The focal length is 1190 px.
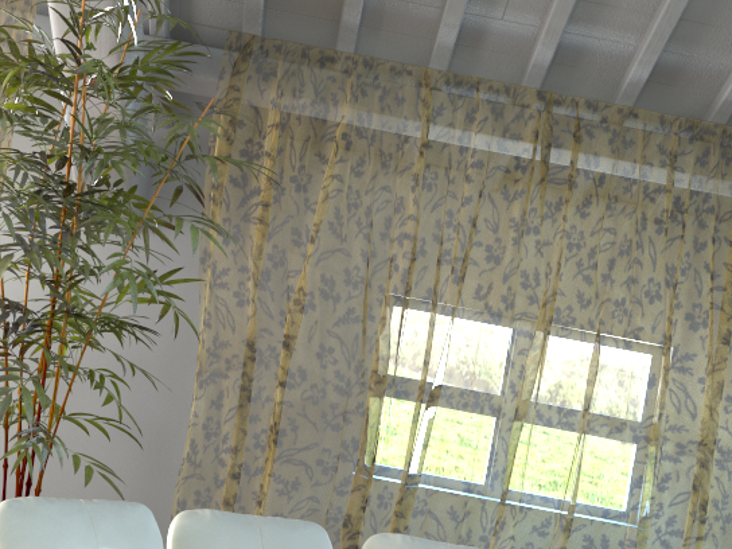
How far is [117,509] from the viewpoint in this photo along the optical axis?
9.95 ft

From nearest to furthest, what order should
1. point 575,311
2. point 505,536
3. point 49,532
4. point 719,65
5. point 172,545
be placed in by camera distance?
point 49,532 < point 172,545 < point 719,65 < point 505,536 < point 575,311

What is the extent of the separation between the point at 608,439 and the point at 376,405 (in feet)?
35.6

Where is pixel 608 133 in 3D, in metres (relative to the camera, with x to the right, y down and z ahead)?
(2.20, -1.28, 10.93)

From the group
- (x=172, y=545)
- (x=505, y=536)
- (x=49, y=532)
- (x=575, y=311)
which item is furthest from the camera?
(x=575, y=311)

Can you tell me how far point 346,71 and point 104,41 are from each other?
6.98 metres

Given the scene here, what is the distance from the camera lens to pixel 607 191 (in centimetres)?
1021

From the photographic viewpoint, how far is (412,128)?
1128 cm

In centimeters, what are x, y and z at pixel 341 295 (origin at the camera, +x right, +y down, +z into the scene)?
(-24, 20, 1129)

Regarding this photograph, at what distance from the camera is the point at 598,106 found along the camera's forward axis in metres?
11.1

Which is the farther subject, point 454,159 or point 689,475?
point 454,159

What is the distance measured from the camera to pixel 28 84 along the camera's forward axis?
401cm

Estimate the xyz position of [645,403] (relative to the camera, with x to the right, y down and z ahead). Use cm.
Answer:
(247, 114, 1066)

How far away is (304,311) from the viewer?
11.2m

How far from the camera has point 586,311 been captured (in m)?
10.6

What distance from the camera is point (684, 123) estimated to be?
10.9 m

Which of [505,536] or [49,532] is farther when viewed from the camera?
[505,536]

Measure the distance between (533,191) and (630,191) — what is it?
108 centimetres

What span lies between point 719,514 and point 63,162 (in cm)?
772

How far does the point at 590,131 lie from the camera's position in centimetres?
1079

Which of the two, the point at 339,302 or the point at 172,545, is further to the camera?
the point at 339,302

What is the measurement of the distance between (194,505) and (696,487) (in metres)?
5.97

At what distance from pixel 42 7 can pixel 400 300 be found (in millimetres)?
6169
